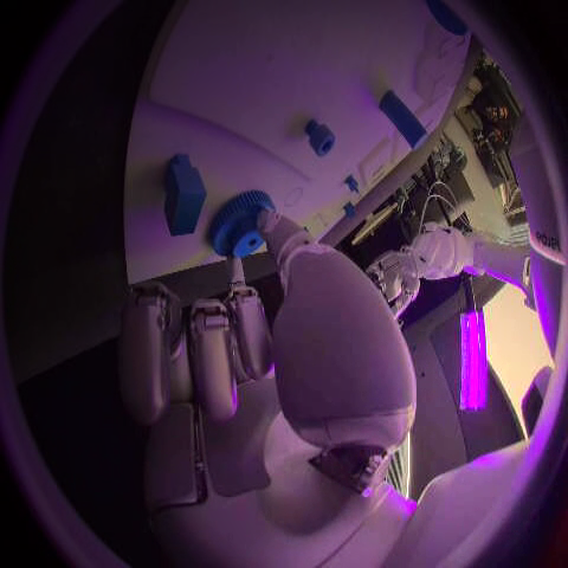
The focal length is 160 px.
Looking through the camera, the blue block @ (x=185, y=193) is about 51mm away.
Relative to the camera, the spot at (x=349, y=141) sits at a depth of 111mm.
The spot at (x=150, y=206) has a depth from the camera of 67mm.
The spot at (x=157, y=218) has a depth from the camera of 76mm.
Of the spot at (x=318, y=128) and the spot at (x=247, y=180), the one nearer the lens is the spot at (x=318, y=128).
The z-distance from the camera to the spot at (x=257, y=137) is 66mm.
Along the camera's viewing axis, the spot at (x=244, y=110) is 50mm out.
